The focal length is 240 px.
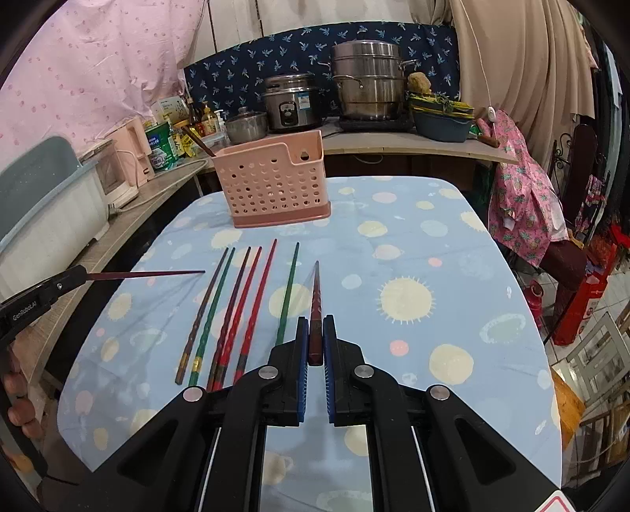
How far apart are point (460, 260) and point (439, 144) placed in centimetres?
57.5

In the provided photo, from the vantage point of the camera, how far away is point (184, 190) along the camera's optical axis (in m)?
0.690

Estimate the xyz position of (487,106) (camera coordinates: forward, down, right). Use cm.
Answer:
(75.7, -74.8, 81.1)

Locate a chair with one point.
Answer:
(559, 268)

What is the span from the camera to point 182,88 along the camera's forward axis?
955 millimetres

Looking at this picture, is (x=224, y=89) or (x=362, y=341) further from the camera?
(x=224, y=89)

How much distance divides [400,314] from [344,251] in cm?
13.1

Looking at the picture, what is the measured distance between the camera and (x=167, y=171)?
27.28 inches

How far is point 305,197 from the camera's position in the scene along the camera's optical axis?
40.4cm

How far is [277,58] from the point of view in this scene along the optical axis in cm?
87.1

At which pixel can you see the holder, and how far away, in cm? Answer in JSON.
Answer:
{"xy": [275, 184], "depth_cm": 38.5}

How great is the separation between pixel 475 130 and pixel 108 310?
137.9 cm

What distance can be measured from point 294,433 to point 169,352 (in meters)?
0.186

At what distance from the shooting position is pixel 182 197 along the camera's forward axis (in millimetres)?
686

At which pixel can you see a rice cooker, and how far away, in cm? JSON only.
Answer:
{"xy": [291, 102], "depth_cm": 81.5}

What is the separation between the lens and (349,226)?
395mm

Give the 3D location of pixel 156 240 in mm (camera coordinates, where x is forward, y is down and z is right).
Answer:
(472, -56, -366)

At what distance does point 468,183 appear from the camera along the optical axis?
0.768 m

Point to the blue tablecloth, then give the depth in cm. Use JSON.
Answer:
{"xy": [433, 275], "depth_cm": 28.7}

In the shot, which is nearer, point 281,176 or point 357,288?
point 357,288
